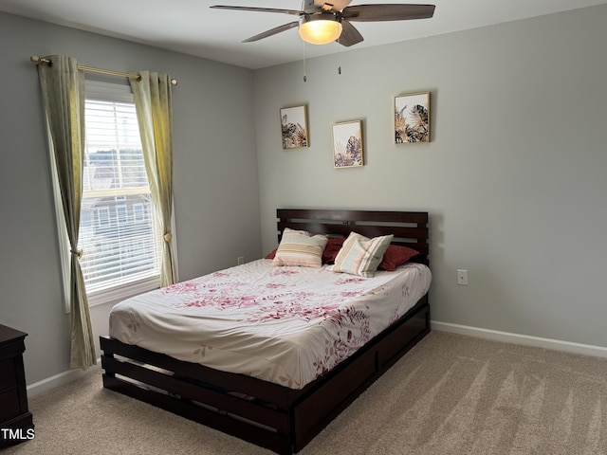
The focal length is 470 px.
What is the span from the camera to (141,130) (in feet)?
12.0

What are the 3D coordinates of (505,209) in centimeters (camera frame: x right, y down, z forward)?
(153, -14, 355)

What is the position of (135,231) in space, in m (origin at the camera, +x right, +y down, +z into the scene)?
(-1.34, 0.03, 3.71)

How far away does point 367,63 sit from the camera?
4035 millimetres

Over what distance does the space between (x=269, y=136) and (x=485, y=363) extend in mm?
2874

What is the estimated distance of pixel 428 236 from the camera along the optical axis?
3910 mm

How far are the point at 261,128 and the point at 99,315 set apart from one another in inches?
93.7

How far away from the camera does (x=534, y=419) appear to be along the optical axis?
8.29 feet

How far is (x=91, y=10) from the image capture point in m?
2.91

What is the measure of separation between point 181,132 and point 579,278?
331 cm

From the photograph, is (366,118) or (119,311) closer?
(119,311)

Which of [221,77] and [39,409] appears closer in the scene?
[39,409]

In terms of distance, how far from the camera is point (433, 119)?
3.78m

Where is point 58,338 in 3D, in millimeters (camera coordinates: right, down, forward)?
(-1674, 761, 3182)

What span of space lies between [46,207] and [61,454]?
1541mm

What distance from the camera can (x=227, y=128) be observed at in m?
4.47

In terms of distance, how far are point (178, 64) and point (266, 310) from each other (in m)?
2.37

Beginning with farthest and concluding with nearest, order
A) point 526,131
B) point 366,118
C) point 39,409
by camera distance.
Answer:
point 366,118 → point 526,131 → point 39,409

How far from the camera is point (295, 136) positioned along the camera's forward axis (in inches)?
178

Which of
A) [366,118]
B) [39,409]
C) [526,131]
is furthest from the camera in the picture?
[366,118]

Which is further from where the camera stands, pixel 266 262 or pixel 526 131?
pixel 266 262

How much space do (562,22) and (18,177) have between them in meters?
3.76

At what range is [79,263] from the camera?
3.22 metres
